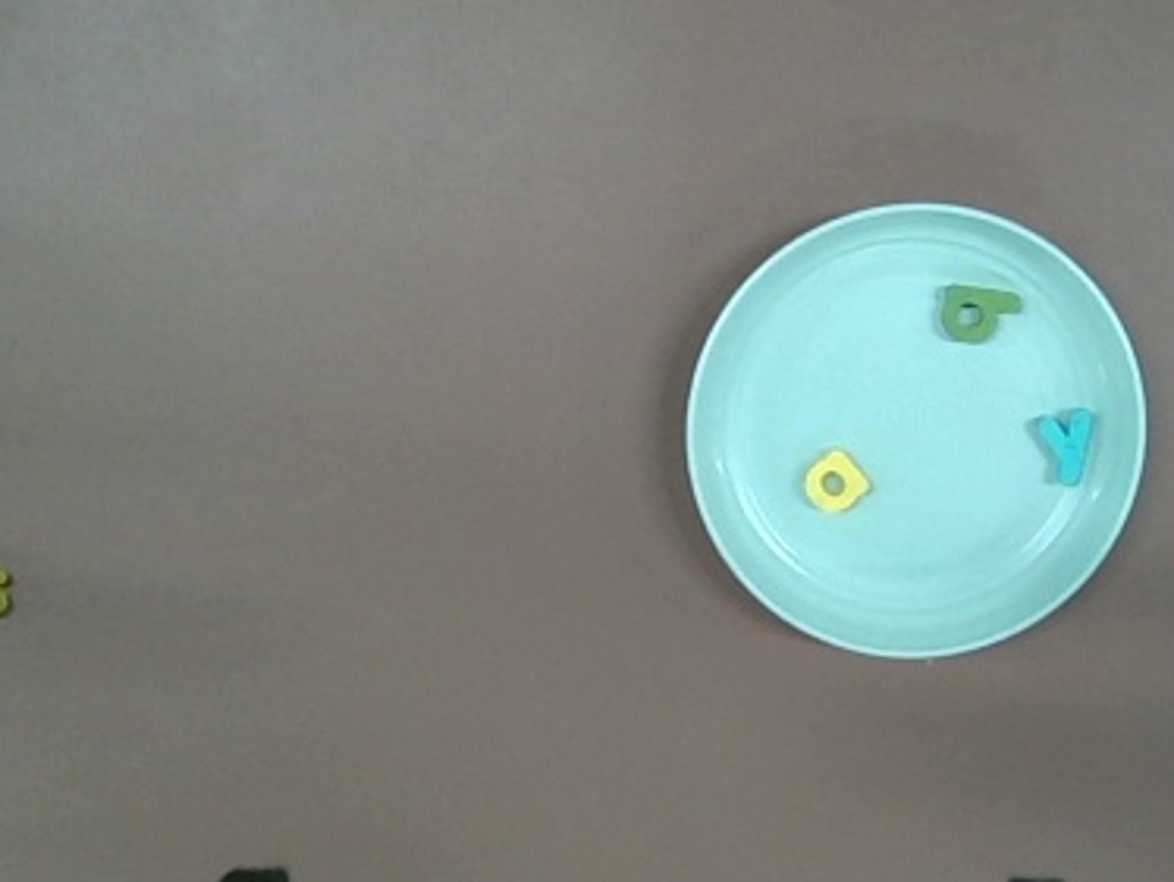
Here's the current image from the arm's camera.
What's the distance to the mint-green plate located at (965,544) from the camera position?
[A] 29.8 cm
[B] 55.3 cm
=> [B] 55.3 cm
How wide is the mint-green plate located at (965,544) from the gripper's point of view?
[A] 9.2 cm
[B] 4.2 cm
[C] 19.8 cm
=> [C] 19.8 cm
